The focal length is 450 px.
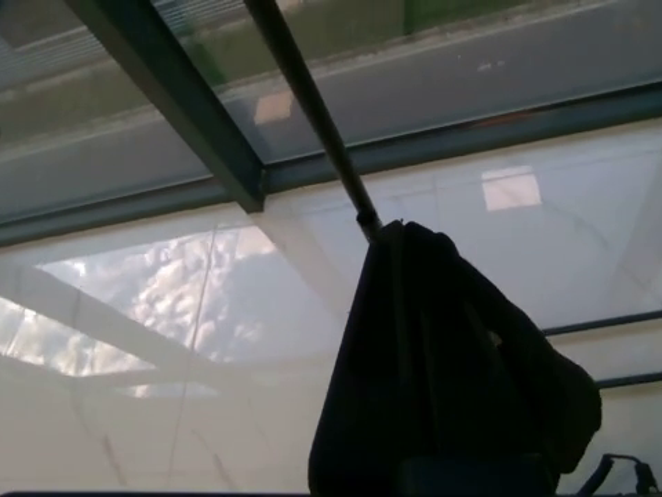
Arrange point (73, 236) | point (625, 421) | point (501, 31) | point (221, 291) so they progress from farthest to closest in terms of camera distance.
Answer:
point (73, 236)
point (221, 291)
point (501, 31)
point (625, 421)

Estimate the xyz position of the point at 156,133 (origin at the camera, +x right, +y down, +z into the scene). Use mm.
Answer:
(-561, -372, 1495)

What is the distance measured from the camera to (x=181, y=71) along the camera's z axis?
4.066 feet

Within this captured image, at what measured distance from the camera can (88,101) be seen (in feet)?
4.573

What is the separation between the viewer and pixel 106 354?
1.485m

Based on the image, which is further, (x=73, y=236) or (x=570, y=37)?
(x=73, y=236)

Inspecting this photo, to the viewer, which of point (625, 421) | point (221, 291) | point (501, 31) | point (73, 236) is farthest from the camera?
point (73, 236)

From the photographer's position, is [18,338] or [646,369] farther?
[18,338]

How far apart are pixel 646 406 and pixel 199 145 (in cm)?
132.0

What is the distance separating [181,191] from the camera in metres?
1.687

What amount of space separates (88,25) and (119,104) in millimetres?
383

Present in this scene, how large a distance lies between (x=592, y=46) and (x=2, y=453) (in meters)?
2.087

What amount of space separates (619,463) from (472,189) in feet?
2.640

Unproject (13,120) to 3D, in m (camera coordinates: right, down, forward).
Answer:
(-0.988, -0.398, 1.468)

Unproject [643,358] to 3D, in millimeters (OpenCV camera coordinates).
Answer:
(734, 258, 997)

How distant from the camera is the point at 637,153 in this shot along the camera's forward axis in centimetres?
124.2

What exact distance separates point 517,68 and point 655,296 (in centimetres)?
72.2

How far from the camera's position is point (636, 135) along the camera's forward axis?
1268 millimetres

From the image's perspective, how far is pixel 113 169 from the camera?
1.652 meters

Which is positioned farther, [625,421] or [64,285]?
[64,285]

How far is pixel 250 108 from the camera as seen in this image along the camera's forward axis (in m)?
1.423

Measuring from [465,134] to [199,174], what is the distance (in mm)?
945

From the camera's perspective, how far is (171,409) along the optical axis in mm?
1314
